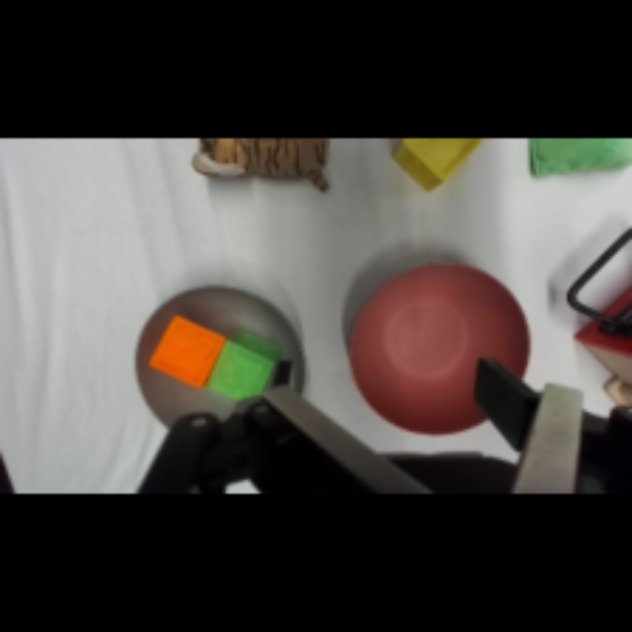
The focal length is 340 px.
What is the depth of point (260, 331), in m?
0.40
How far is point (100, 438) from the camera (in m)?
0.44
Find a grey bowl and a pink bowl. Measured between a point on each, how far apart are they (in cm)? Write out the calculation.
Grey bowl: at (218, 308), depth ~ 38.9 cm
Pink bowl: at (438, 342), depth ~ 39.2 cm
Difference in the image plane ~ 25.5 cm
Depth difference = 39.2 - 38.9 = 0.3 cm
Straight-line distance = sqrt(difference in the image plane**2 + depth difference**2) = sqrt(25.5**2 + 0.3**2) = 25.5 cm
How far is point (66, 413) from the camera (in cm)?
43.2
